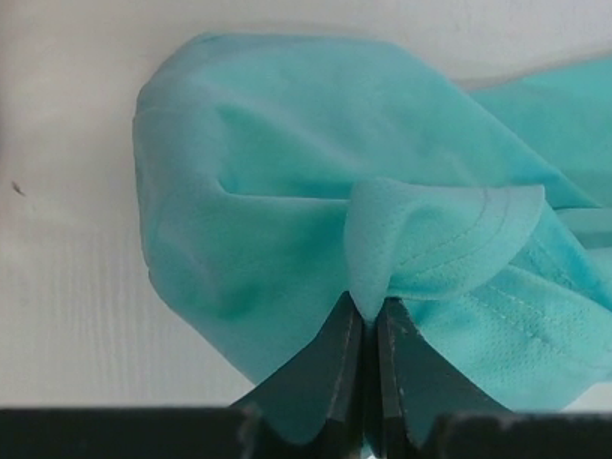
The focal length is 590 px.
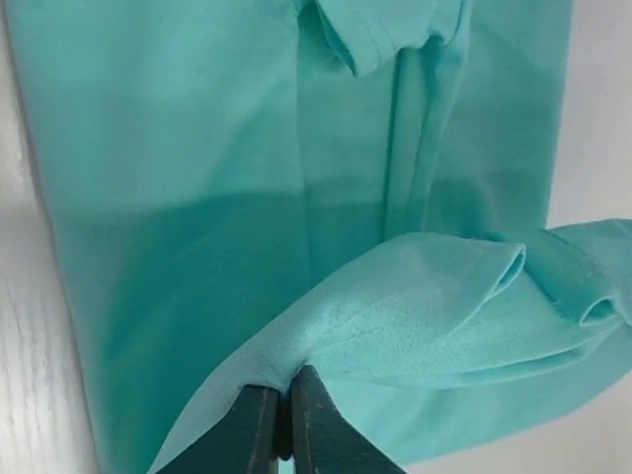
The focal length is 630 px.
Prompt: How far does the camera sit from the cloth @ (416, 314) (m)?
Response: around 0.173 meters

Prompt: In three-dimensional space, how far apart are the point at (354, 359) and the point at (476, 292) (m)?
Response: around 0.042 meters

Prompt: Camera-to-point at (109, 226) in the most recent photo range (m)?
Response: around 0.205 meters

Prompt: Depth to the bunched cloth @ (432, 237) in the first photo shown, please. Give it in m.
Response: around 0.135 meters

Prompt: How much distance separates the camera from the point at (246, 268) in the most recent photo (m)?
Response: around 0.233 meters

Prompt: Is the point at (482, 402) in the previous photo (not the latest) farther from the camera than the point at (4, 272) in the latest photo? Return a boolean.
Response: false

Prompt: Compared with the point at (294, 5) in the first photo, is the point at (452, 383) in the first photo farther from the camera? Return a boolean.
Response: false

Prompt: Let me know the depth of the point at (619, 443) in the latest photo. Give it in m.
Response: around 0.434 meters

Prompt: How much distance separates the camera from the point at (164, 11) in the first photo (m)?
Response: around 0.282 meters

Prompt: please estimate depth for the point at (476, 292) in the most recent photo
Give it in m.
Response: around 0.182 meters

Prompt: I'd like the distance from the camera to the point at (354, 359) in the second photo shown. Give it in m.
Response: around 0.166 meters

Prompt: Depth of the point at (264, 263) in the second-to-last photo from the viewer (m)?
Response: around 0.186 meters

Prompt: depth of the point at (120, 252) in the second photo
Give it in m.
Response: around 0.208 meters

